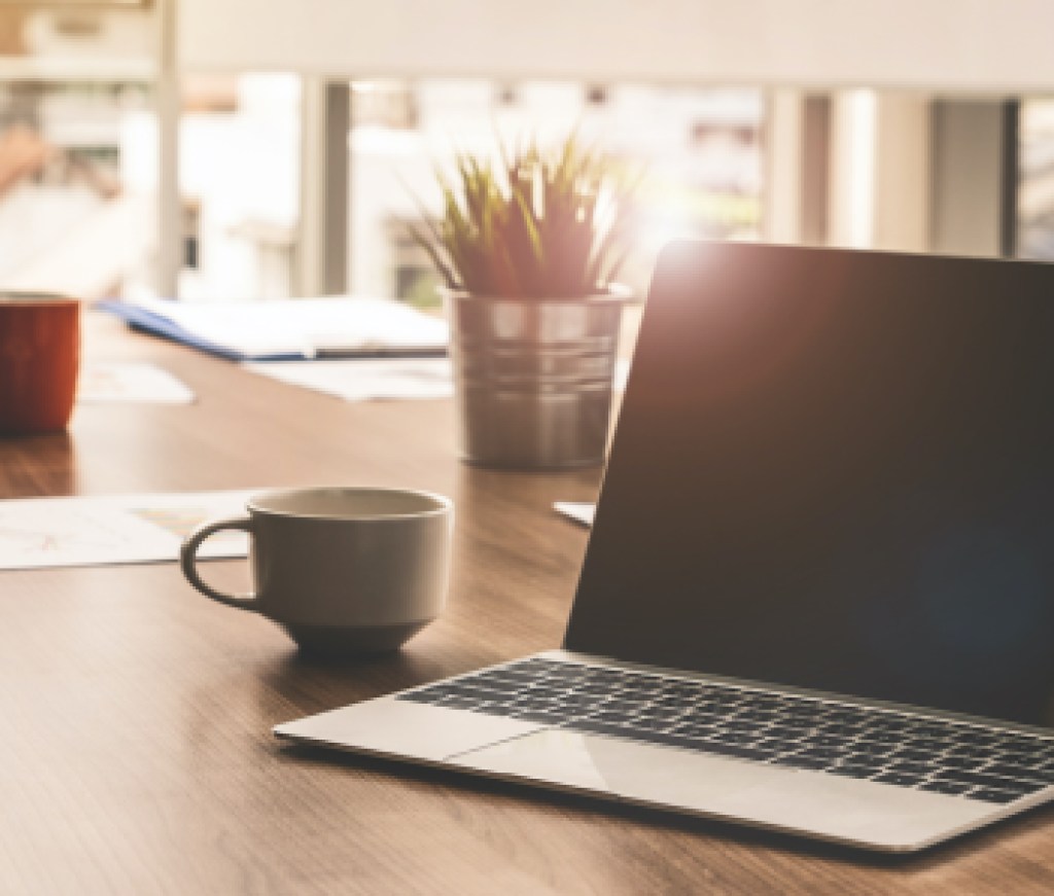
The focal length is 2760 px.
For the white ceramic cup versus the metal plant pot, closer to the camera is the white ceramic cup.
distance from the white ceramic cup @ (341, 564) to the potted plant @ (531, 300) is roughly 0.450 m
Along the depth axis, the potted plant @ (531, 300) lies beyond the spot at pixel (615, 624) by 0.417 m.
The spot at pixel (523, 355) has a depth from the camera of 1.552 m.
Seen from the camera, the spot at pixel (275, 705) lies at a depth of 1.084 m.
From where the picture was taken, the spot at pixel (688, 286) is about 1.191 m away.
